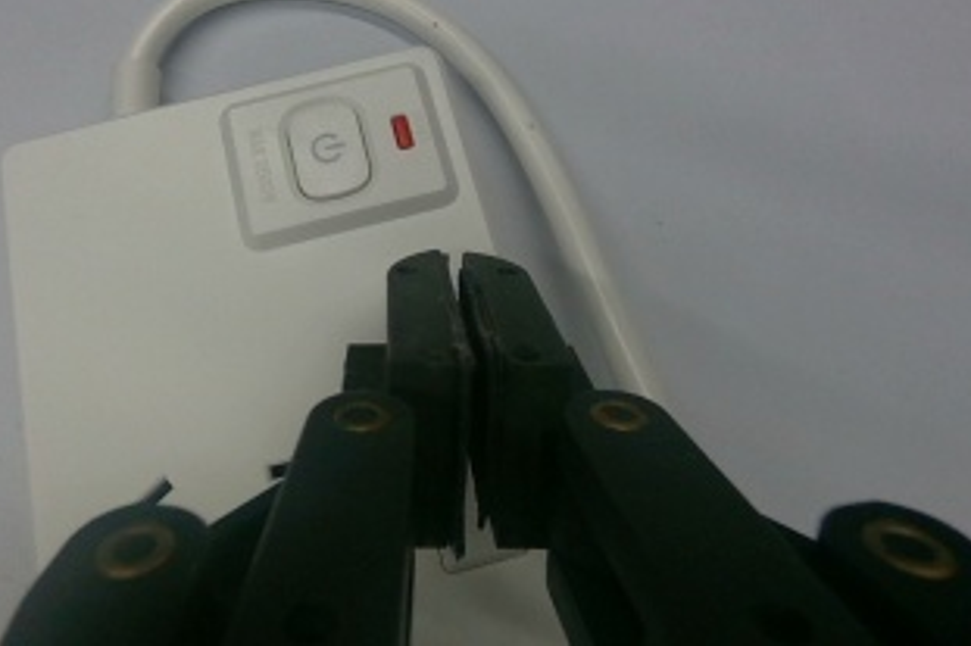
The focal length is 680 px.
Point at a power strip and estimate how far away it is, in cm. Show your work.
Position in the image: (216, 216)
Edges: (21, 356), (490, 235)
Apparent size = sqrt((490 - 21)**2 + (356 - 235)**2) = 484 px
Actual size ~ 8.3 cm
Distance from the camera = focal length * actual size / apparent size = 680 * 8.3 / 484 = 11.7 cm
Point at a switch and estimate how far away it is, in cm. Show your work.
Position in the image: (323, 126)
Edges: (291, 158), (364, 140)
Apparent size = sqrt((364 - 291)**2 + (158 - 140)**2) = 75 px
Actual size ~ 1.3 cm
Distance from the camera = focal length * actual size / apparent size = 680 * 1.3 / 75 = 11.8 cm
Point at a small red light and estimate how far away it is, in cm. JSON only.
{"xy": [404, 138], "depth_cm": 12.0}
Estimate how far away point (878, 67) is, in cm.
14.8
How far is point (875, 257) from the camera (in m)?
0.137
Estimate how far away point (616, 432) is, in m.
0.067
